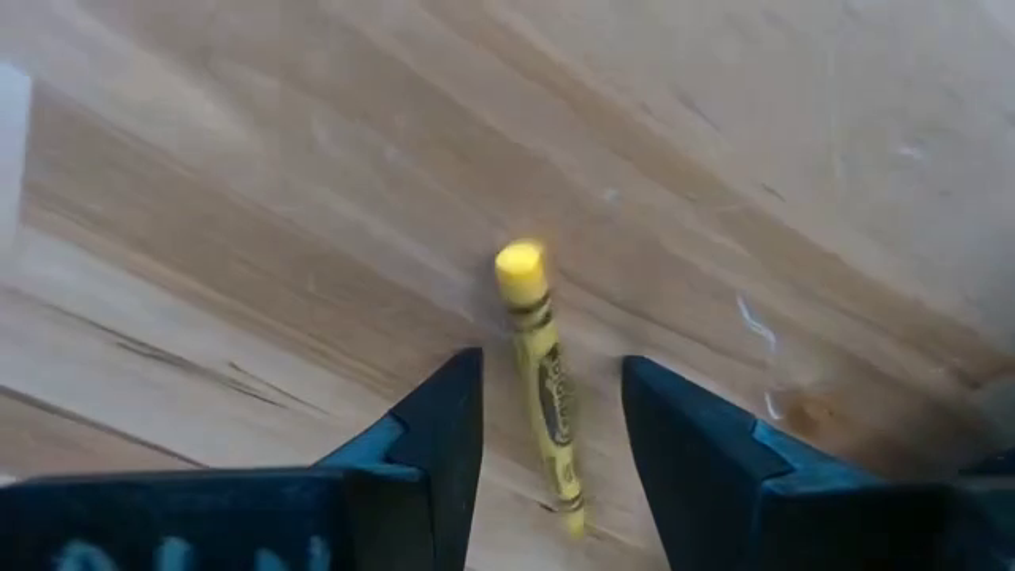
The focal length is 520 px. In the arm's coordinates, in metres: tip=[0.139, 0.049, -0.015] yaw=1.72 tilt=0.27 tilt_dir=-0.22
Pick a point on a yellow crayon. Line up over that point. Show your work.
Yellow crayon: at (540, 397)
Where the gripper would land: (566, 373)
Error right in the image ≈ -0.005 m
Error up in the image ≈ -0.005 m
Image right, in the arm's axes = (cos(yaw), sin(yaw)) = (cos(1.72), sin(1.72)) = (-0.149, 0.989)
Image up, in the arm's axes = (-sin(yaw), cos(yaw)) = (-0.989, -0.149)
Move = error right × image right + error up × image up = -0.005 × (-0.149, 0.989) + (-0.005) × (-0.989, -0.149) = (0.006, -0.004) m
New position = tip + move = (0.139, 0.049) + (0.006, -0.004) = (0.145, 0.045) m
Distance to move = √(0.006² + (-0.004)²) = 0.007 m
Lined up already (within 0.02 m)? 0.007 < 0.02, so yes
